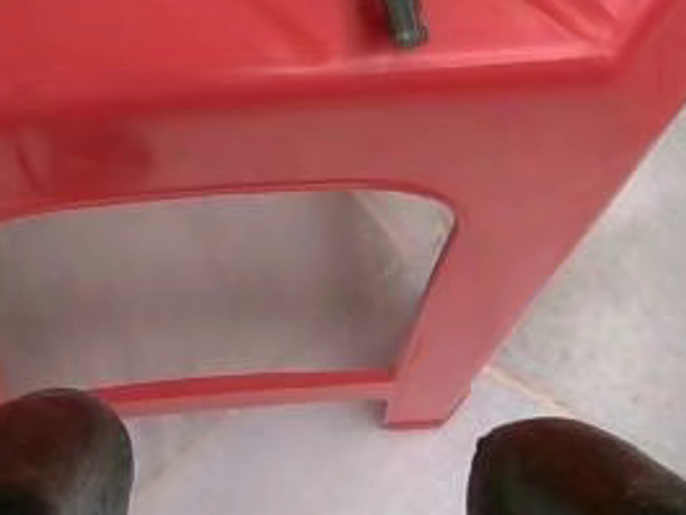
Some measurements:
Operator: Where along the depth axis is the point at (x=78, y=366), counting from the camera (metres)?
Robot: 0.641 meters
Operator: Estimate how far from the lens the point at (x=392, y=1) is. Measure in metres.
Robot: 0.239 meters
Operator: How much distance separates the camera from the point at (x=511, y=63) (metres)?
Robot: 0.246 meters
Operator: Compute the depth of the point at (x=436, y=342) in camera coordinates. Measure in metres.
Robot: 0.482 meters
